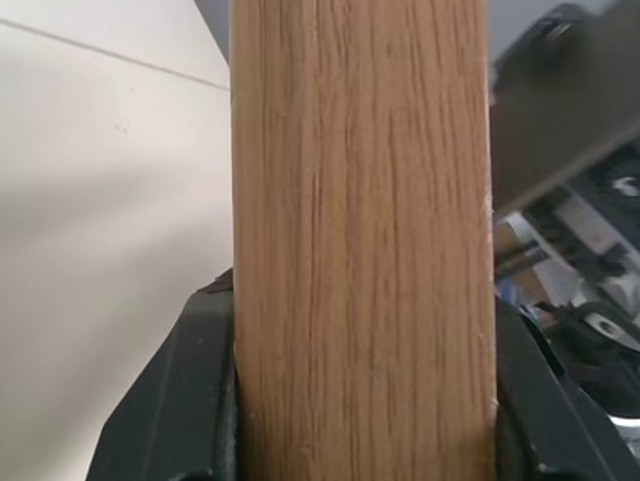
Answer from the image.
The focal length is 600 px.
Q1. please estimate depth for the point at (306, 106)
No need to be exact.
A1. 7 cm

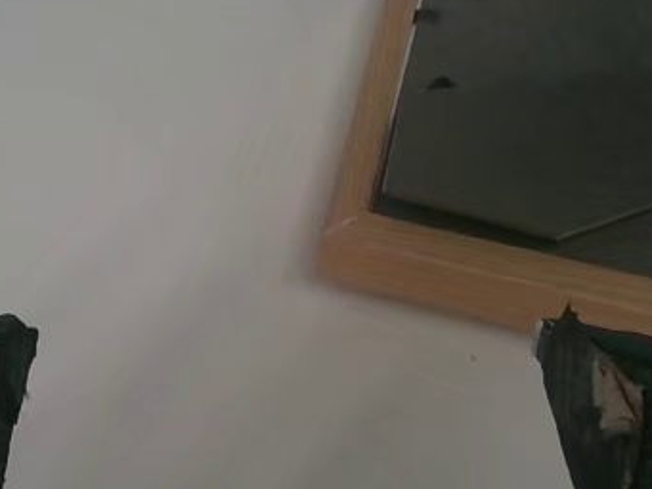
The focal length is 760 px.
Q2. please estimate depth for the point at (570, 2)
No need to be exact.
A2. 22 cm

